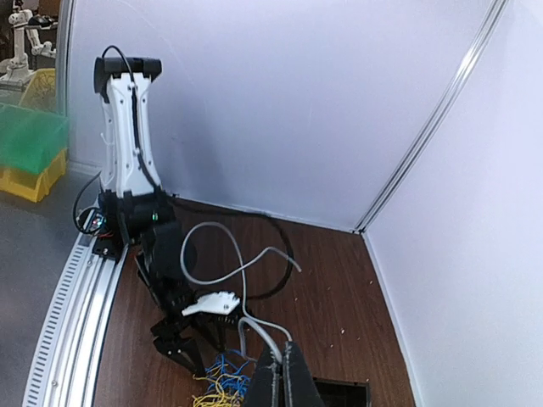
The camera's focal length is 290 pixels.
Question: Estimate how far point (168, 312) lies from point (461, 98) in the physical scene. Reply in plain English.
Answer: The actual distance between point (461, 98) and point (168, 312) is close to 84.9 centimetres.

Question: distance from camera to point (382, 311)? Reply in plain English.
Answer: Point (382, 311) sits 73.0 centimetres from the camera.

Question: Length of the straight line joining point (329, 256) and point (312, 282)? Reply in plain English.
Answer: The vector from point (329, 256) to point (312, 282) has a length of 12.5 centimetres.

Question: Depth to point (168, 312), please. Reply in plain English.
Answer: The picture puts point (168, 312) at a depth of 35.8 centimetres.

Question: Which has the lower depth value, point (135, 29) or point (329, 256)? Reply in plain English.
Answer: Between point (135, 29) and point (329, 256), the lens is nearest to point (135, 29).

